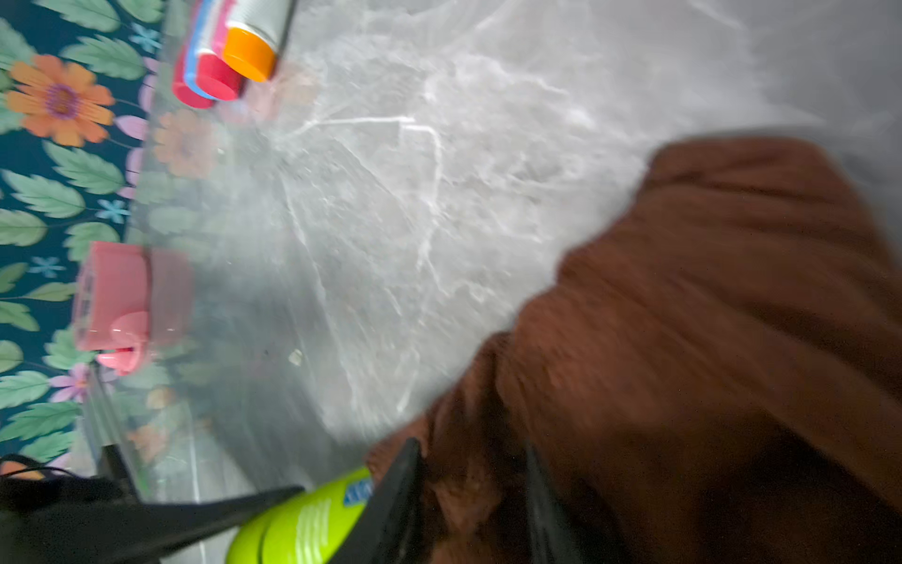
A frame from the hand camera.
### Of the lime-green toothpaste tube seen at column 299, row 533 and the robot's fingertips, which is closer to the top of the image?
The robot's fingertips

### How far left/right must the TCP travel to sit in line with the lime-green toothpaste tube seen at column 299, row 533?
Left by 2.4 inches

